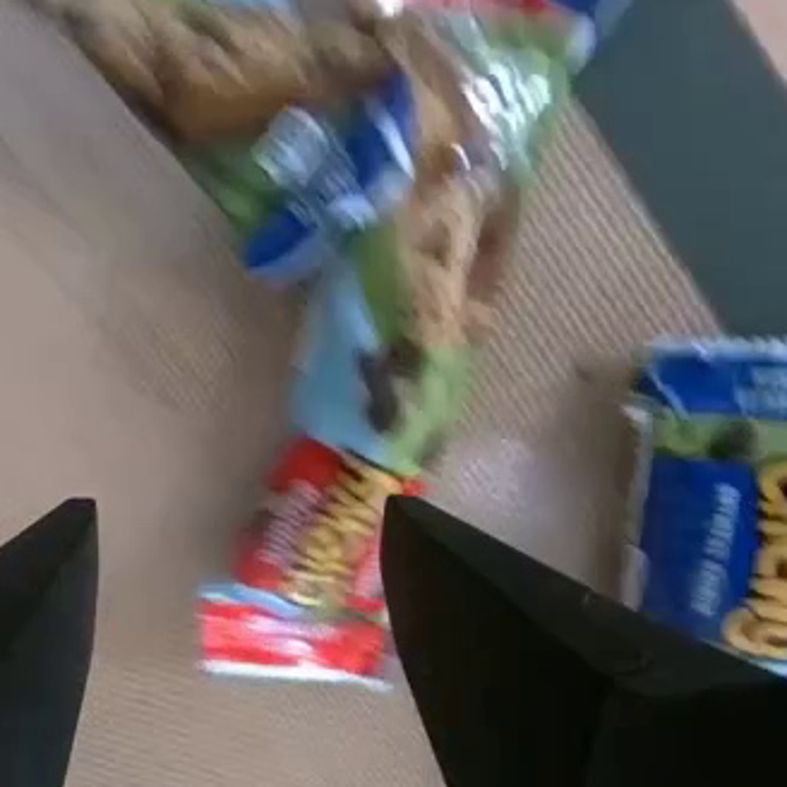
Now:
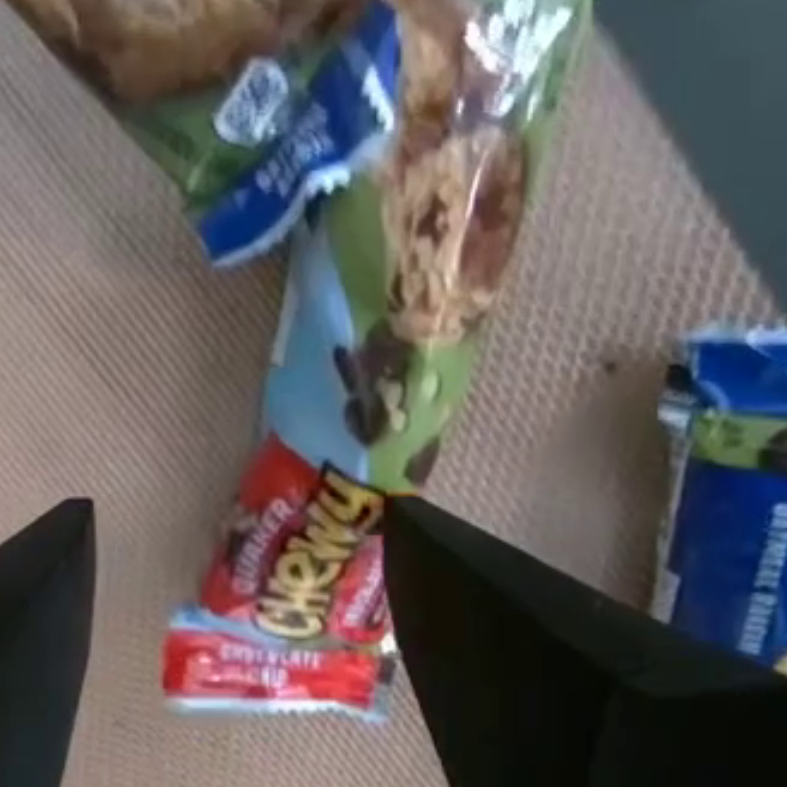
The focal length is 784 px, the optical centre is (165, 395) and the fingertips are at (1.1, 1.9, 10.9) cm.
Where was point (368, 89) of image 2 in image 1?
[387, 138]
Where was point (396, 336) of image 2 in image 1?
[409, 342]
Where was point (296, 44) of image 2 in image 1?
[327, 99]
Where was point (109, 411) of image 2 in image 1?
[148, 409]
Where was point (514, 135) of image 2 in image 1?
[506, 178]
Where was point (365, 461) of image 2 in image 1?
[381, 446]
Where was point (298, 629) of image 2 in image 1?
[317, 598]
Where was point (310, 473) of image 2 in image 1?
[332, 458]
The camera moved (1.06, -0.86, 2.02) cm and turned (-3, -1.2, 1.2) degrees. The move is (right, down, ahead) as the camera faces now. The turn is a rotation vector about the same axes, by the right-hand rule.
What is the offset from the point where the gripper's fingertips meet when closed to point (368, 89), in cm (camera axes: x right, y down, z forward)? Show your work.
Match in image 1: (387, 138)
Lens distortion: small
With the camera's turn undone = (387, 138) rotated by (3, 1.2, -1.2) degrees = (403, 85)
Parallax in x = 403 - 368 = 35 px
Pixels from centre = 403 - 165 = 238 px
Depth = (focal length * move right - pixels from centre * move ahead) / parallax = (784 * 1.06 - 238 * 2.02) / 35 = (831.04 - 480.76) / 35 = 350.28 / 35 = 10.0 cm
Right of the camera = (x - centre x) * depth / focal length = (368 - 165) * 10.0 / 784 = 2.6 cm
Down from the camera = (y - centre y) * depth / focal length = (89 - 395) * 10.0 / 784 = -3.9 cm
From the fingertips = (right, down, depth) - fingertips = (2.6, -3.9, 10.0) - (1.1, 1.9, 10.9) = (1.5, -5.8, -0.9) cm
Would the fingertips close on that exact spot? no
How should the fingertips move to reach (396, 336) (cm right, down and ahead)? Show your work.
Match in image 1: (409, 342)
Lens distortion: small
With the camera's turn undone = (409, 342) rotated by (3, 1.2, -1.2) degrees = (427, 295)
Parallax in y = 295 - 336 = -41 px
Pixels from centre = 295 - 395 = -100 px
Depth = (focal length * move down - pixels from centre * move ahead) / parallax = (784 * (-0.86) - (-100) * 2.02) / (-41) = (-674.24 - (-202)) / (-41) = -472.24 / (-41) = 11.5 cm
Right of the camera = (x - centre x) * depth / focal length = (396 - 165) * 11.5 / 784 = 3.4 cm
Down from the camera = (y - centre y) * depth / focal length = (336 - 395) * 11.5 / 784 = -0.9 cm
From the fingertips = (right, down, depth) - fingertips = (3.4, -0.9, 11.5) - (1.1, 1.9, 10.9) = (2.3, -2.8, 0.6) cm
Would the fingertips close on that exact spot? no
